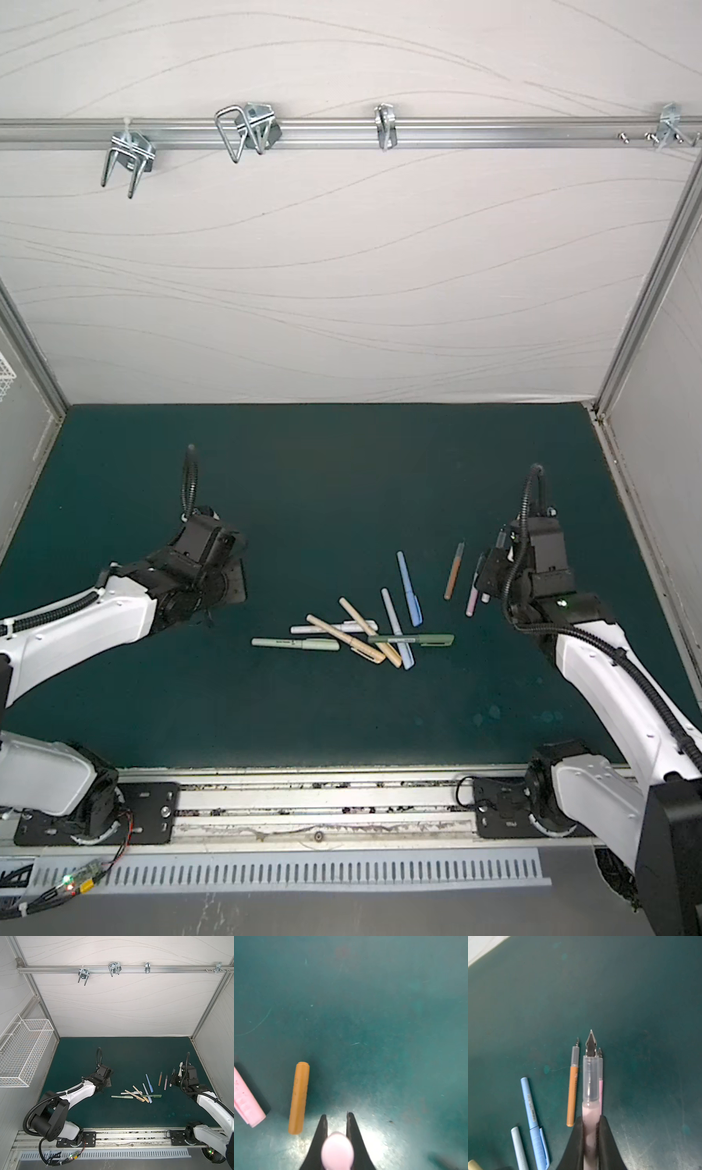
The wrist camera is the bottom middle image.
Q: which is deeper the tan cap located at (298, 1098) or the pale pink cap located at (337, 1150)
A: The tan cap is deeper.
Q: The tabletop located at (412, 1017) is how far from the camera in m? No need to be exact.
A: Depth: 0.17 m.
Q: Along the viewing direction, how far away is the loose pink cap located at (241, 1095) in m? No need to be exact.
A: 0.10 m, roughly.
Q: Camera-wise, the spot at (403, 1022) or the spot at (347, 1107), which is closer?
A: The spot at (347, 1107) is nearer the lens.
